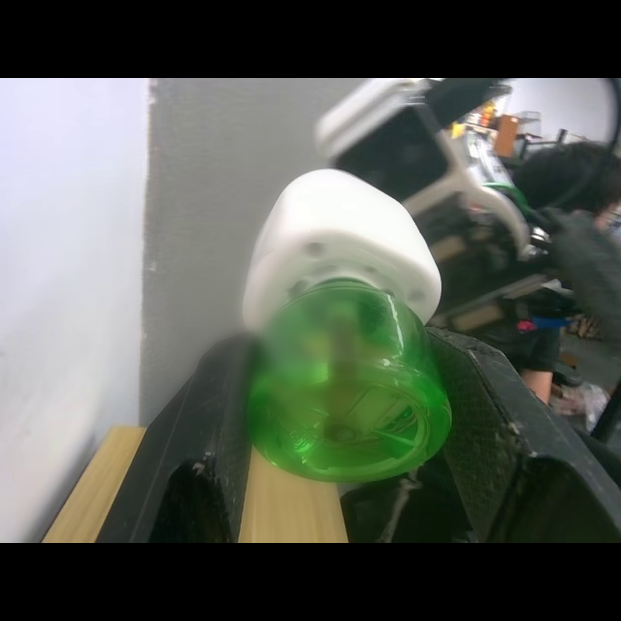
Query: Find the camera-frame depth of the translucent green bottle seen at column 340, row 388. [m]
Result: 0.075 metres
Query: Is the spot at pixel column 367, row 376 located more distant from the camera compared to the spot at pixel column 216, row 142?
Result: No
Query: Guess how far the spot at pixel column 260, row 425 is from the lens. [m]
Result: 0.080 metres
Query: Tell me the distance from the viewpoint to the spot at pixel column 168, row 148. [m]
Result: 0.550 metres
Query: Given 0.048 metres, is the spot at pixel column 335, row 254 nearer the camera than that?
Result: No
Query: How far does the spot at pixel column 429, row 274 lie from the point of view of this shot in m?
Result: 0.102 metres
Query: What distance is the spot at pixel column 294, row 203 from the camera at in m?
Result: 0.110 metres
